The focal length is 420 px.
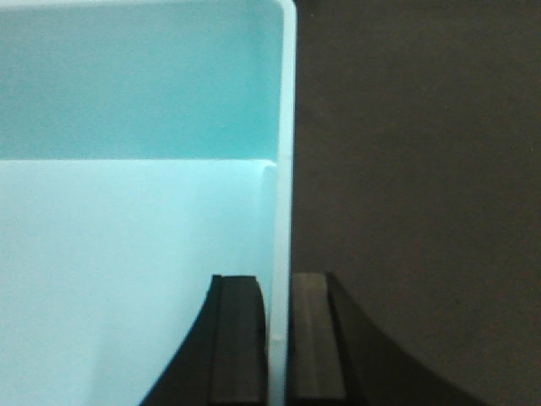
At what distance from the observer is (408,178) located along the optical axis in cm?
52.7

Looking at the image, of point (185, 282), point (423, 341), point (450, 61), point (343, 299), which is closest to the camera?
point (343, 299)

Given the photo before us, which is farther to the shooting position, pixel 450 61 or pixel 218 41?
pixel 450 61

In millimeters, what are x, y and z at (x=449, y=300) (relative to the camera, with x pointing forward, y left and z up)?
(424, -180, -112)

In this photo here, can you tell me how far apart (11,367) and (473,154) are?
537 millimetres

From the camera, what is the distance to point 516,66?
2.156 feet

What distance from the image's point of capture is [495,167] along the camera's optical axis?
53.2cm

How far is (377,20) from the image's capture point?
0.739 m

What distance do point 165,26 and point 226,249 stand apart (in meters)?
0.113

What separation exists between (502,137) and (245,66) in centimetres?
48.8

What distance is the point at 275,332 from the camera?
0.320 feet

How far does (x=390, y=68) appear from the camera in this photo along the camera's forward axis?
669 mm

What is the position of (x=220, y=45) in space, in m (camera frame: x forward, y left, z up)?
(0.187, 0.022, 0.064)

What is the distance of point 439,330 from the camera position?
0.407m

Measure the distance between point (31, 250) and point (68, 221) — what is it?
0.074ft

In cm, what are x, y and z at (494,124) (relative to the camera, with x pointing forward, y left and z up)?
(58.0, -30.8, 8.9)

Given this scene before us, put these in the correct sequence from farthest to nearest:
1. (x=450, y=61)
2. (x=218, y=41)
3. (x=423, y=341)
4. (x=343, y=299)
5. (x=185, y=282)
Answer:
1. (x=450, y=61)
2. (x=423, y=341)
3. (x=185, y=282)
4. (x=218, y=41)
5. (x=343, y=299)

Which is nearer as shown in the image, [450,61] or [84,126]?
[84,126]

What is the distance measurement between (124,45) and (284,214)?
0.392 ft

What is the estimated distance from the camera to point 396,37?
0.714 metres

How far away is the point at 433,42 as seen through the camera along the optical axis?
700 millimetres
